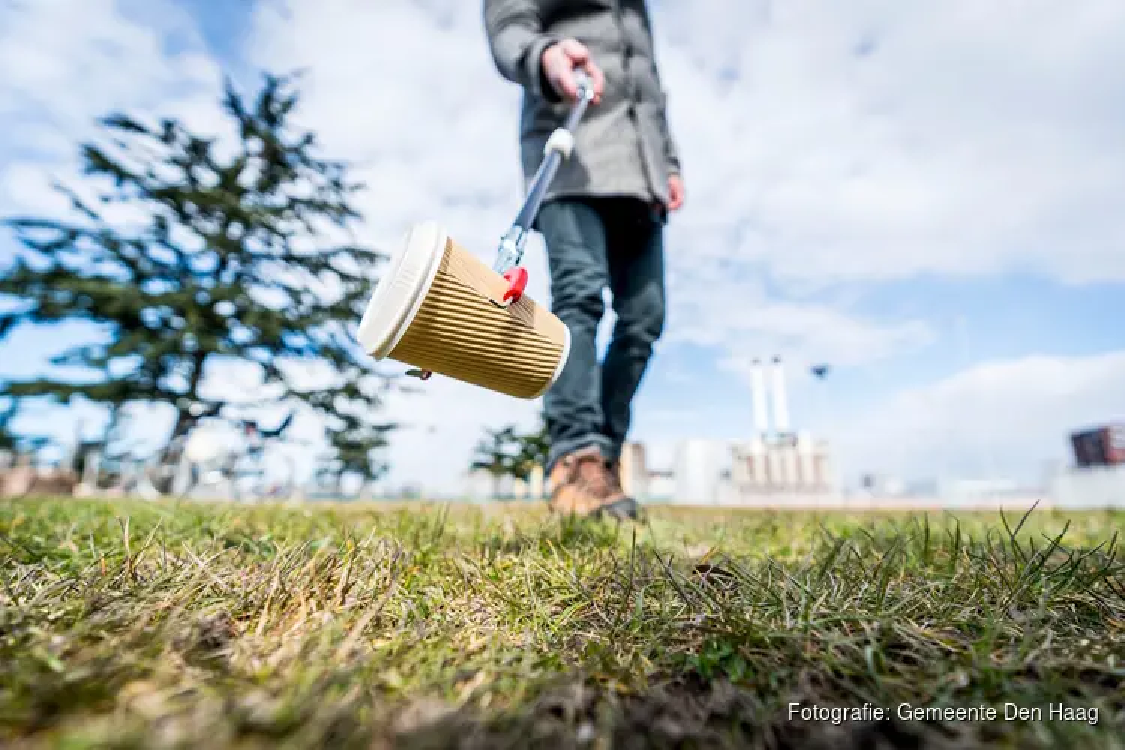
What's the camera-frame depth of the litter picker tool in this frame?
roughly 89 centimeters

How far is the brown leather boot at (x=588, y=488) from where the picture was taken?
roughly 150 centimeters

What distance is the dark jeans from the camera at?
roughly 153 centimeters

